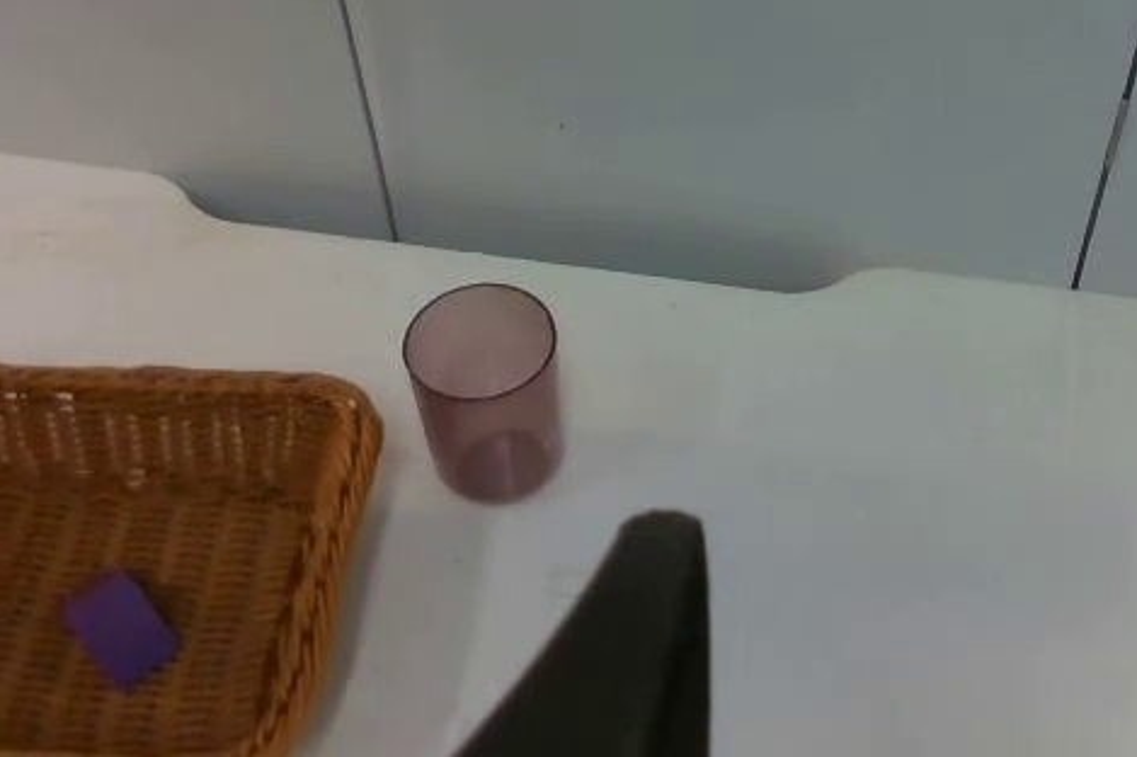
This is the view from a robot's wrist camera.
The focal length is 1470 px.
the block at pixel (120, 629) long side ... 47 millimeters.
